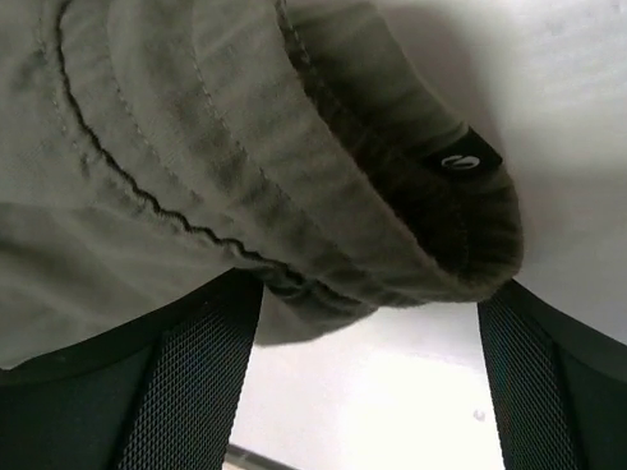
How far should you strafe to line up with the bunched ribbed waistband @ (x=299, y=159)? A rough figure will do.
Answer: 0.01 m left.
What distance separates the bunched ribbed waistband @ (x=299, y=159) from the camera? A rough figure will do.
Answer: Approx. 0.09 m.
